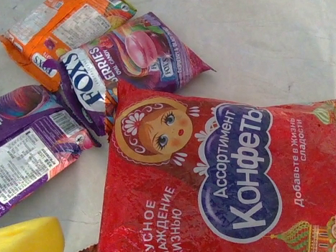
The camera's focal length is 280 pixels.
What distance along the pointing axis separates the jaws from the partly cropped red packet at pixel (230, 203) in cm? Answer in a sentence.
The along-axis distance from the fingertips to the partly cropped red packet at pixel (230, 203) works out to 9.3 centimetres.

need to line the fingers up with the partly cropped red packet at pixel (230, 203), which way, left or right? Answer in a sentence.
In this image, the partly cropped red packet at pixel (230, 203) sits on the gripper's right.

